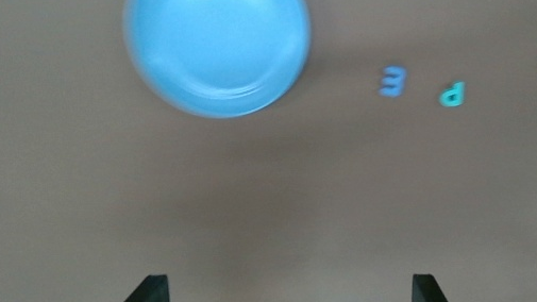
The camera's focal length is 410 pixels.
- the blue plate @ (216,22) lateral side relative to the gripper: Left
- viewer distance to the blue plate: 478 millimetres
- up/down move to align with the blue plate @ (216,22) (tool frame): Up by 156 millimetres
